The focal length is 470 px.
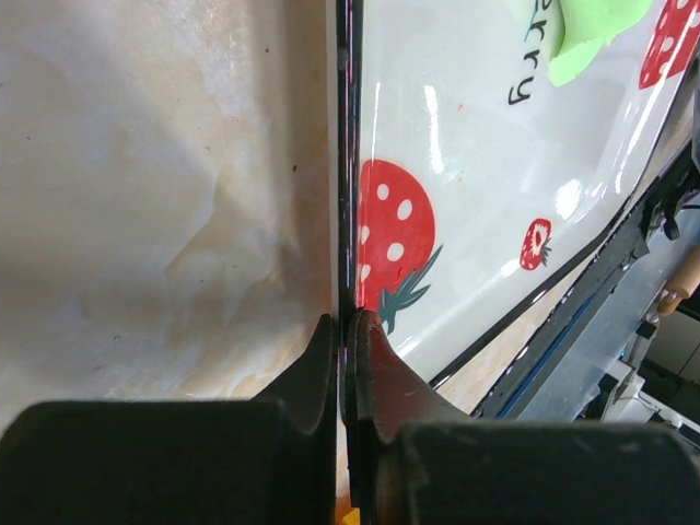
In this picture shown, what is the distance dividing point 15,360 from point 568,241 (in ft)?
0.987

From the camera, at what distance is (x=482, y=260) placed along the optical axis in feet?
0.746

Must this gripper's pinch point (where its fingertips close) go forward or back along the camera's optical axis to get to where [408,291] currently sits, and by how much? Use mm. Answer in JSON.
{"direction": "forward", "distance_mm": 40}

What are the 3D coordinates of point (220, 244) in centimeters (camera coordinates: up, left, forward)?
(0.4, 3.2, 11.7)

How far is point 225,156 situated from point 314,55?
0.031m

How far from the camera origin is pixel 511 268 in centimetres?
25.9

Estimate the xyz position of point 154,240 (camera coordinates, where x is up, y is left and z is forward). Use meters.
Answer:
(0.005, 0.043, 0.104)

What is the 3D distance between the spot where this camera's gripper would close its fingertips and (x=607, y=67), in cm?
17.8

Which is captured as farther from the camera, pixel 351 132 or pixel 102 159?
pixel 351 132

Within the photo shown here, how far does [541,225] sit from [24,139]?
0.793 ft

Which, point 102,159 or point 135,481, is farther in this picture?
point 102,159

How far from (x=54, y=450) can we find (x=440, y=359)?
0.764 ft

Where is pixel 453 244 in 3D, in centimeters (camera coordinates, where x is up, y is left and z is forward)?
(0.8, -4.3, 19.7)

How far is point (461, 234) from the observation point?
198 mm

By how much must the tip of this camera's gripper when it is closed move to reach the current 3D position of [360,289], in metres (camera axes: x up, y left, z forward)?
(0.010, -0.003, 0.014)

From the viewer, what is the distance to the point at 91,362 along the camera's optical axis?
0.108m

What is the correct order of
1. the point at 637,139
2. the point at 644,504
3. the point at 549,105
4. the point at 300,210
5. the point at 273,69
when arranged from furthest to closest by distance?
1. the point at 637,139
2. the point at 549,105
3. the point at 300,210
4. the point at 273,69
5. the point at 644,504

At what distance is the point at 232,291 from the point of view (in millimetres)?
128

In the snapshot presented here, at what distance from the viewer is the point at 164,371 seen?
12.5 centimetres

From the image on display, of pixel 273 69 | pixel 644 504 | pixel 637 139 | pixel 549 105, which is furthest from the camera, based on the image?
pixel 637 139

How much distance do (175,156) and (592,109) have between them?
209mm

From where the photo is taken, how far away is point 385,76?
12.5 cm

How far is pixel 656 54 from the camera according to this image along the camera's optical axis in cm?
25.6

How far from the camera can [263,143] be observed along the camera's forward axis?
0.367 feet

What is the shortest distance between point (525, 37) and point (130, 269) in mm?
145

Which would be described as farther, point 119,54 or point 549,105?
point 549,105

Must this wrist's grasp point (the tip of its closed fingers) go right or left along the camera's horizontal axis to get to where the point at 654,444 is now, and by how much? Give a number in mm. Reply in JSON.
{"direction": "right", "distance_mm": 22}
